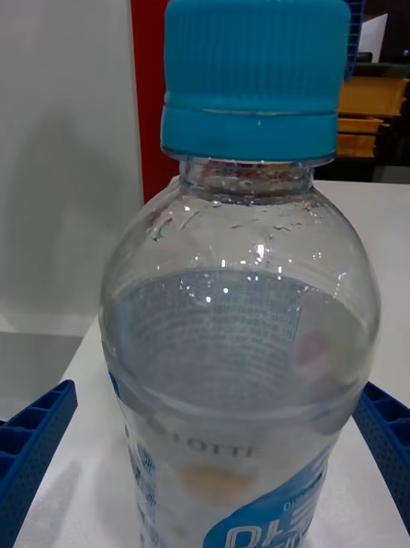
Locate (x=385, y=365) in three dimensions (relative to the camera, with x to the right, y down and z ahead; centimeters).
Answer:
(15.1, 7.6, 29.8)

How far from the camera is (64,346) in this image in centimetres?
107.6

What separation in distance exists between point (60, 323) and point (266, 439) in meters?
1.15

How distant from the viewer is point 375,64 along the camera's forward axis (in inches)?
45.20

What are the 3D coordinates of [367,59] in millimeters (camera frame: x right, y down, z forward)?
(543, -717, 1212)

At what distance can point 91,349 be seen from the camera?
0.30 meters

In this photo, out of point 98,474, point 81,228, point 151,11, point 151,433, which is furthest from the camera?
point 81,228

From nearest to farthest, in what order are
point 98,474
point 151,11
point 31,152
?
1. point 98,474
2. point 151,11
3. point 31,152

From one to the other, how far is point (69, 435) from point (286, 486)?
0.19m

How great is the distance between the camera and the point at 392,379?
11.12 inches

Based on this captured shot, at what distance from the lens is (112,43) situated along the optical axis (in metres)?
0.79

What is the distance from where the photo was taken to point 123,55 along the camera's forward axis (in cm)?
80.0

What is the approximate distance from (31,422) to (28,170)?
0.95 metres

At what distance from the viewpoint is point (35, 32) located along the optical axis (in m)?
0.78

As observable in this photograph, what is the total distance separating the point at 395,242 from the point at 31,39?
2.766 feet

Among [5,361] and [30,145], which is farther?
[5,361]

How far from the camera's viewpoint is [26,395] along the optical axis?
3.792ft

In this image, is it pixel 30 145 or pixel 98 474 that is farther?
pixel 30 145

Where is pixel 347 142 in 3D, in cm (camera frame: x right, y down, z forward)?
(46.3, -42.6, 117.2)

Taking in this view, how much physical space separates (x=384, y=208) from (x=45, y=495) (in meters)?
0.69

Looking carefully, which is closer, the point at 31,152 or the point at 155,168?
the point at 31,152

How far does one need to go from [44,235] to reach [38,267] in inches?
4.36

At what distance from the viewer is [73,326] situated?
1103 millimetres
